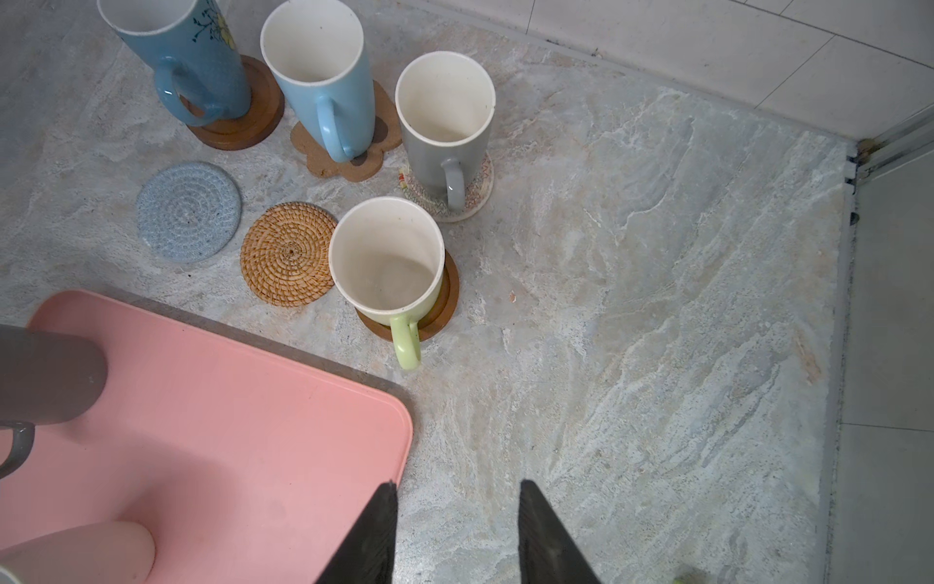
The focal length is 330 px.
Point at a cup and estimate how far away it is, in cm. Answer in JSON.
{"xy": [313, 31], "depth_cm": 28.4}
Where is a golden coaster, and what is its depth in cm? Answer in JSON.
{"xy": [283, 252], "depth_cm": 34.3}
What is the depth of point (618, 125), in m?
0.390
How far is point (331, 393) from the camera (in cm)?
31.9
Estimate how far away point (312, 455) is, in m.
0.309
